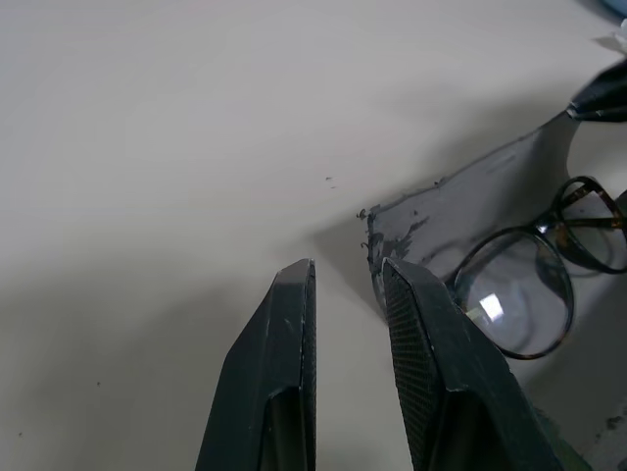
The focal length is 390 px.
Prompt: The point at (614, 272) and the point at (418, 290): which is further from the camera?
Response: point at (614, 272)

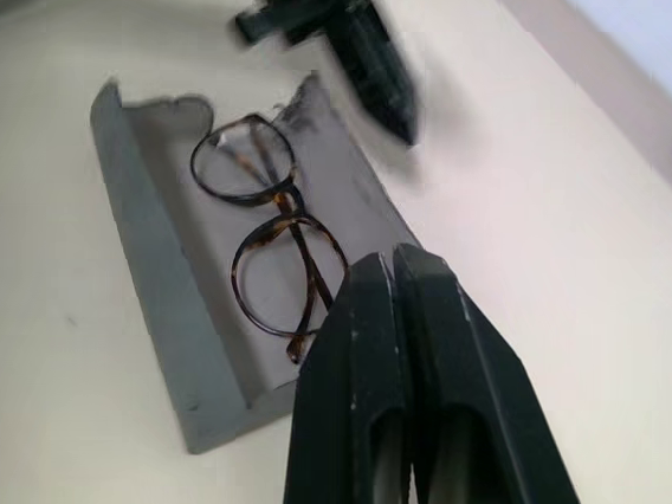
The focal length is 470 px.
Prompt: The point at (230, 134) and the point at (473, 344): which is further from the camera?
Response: point at (230, 134)

